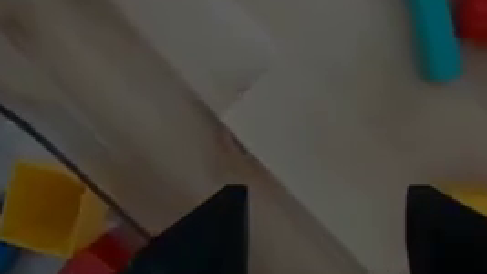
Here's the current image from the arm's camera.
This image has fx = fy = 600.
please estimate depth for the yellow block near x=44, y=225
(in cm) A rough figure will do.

23 cm or so.

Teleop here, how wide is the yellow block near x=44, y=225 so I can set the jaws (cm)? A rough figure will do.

Probably around 4 cm.

